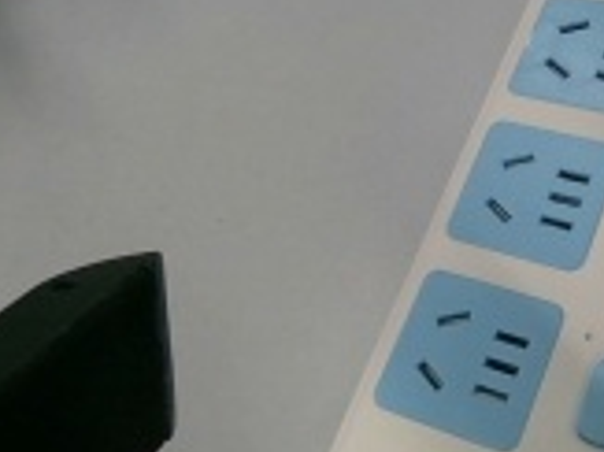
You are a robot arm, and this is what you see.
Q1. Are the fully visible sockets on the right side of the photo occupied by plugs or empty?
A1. The fully visible sockets are empty.

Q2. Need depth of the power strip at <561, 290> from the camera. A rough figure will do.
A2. 17 cm

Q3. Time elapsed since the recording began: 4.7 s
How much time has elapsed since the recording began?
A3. 4.7 seconds

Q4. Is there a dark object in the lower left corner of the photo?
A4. Yes, there is.

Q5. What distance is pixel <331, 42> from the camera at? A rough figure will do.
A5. 27 cm

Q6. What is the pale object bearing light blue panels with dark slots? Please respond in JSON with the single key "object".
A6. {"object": "power strip"}

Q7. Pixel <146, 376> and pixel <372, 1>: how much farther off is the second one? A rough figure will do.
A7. 18 cm

